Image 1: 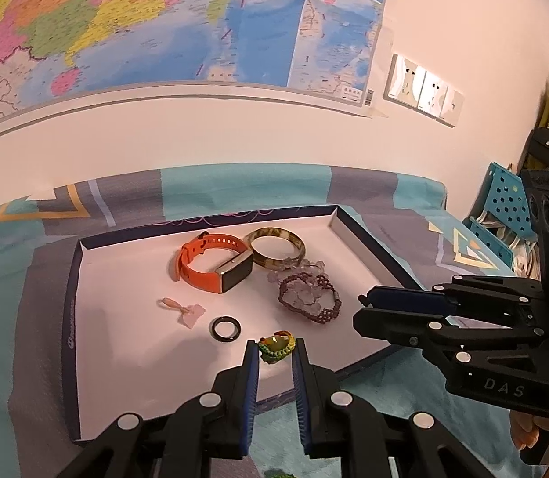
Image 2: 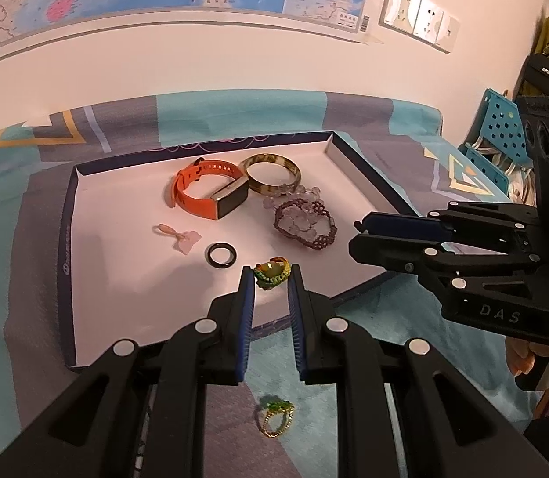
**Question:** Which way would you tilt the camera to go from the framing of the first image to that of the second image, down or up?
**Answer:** down

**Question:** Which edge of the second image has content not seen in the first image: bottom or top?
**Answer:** bottom

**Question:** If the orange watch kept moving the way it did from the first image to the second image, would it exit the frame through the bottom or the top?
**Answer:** the top

